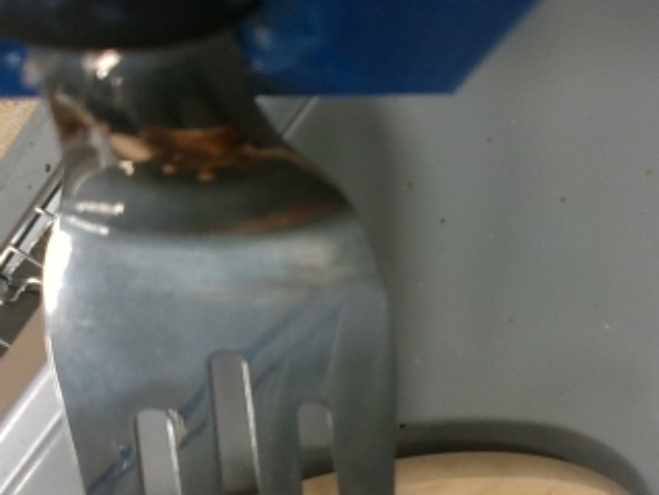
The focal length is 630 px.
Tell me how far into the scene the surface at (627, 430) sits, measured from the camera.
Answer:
around 155 mm
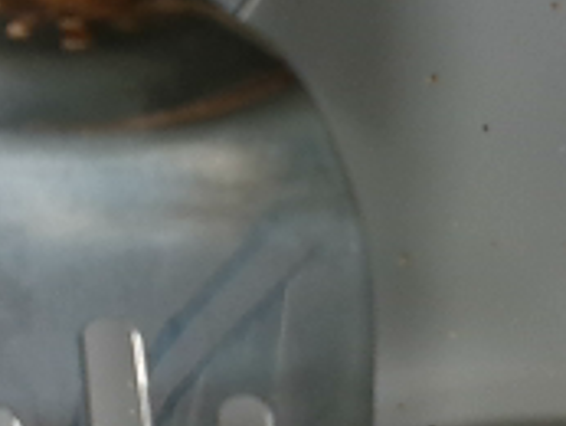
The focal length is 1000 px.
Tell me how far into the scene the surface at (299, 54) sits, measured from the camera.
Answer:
around 126 mm
